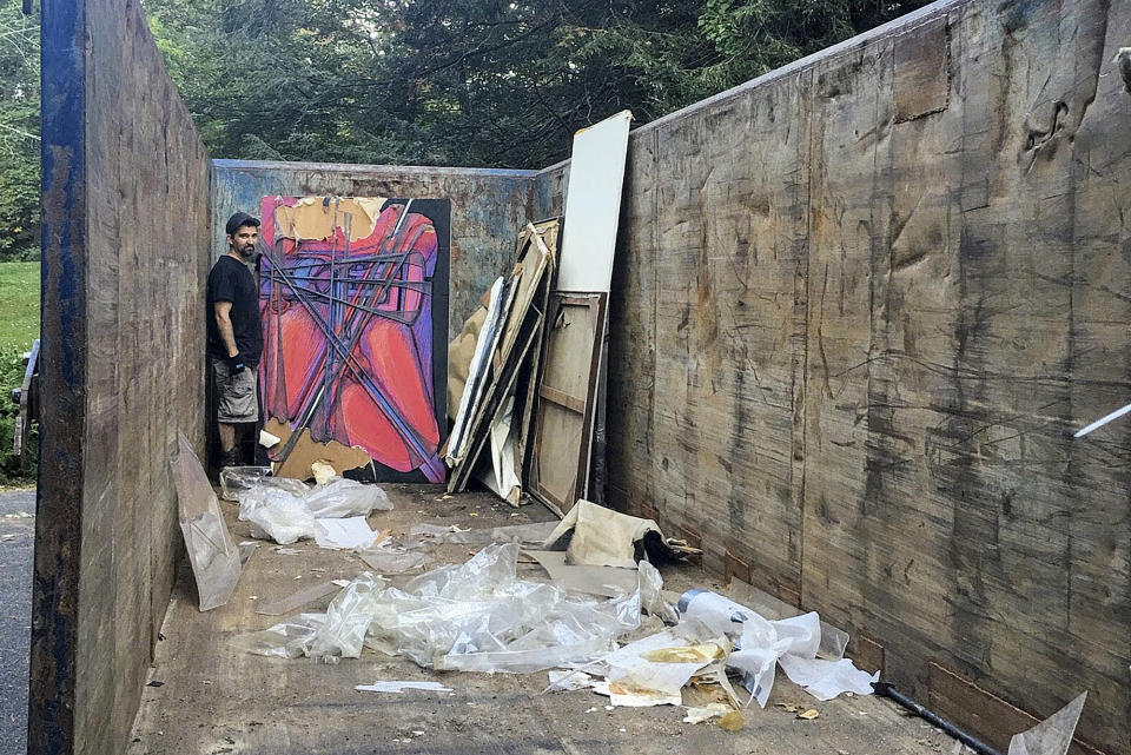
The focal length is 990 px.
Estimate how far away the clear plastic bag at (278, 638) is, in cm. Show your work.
Edge pixels: (231, 646), (326, 614)
True size: about 40.9 cm
Apparent size = sqrt((326 - 231)^2 + (646 - 614)^2) = 100 px
Depth = focal length * true size / apparent size = 990 * 40.9 / 100 = 404.9 cm
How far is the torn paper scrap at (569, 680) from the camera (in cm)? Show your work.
Edge pixels: (548, 681), (598, 679)
True size: about 18.1 cm
Apparent size = sqrt((598 - 548)^2 + (681 - 679)^2) = 50 px
Depth = focal length * true size / apparent size = 990 * 18.1 / 50 = 358.4 cm
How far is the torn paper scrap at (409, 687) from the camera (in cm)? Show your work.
Edge pixels: (354, 688), (450, 688)
True size: about 34.7 cm
Apparent size = 450 - 354 = 96 px
Depth = focal length * true size / apparent size = 990 * 34.7 / 96 = 357.8 cm
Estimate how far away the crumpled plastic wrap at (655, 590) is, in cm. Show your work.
Edge pixels: (642, 560), (670, 624)
True size: about 31.0 cm
Apparent size = sqrt((670 - 642)^2 + (624 - 560)^2) = 70 px
Depth = focal length * true size / apparent size = 990 * 31.0 / 70 = 438.4 cm
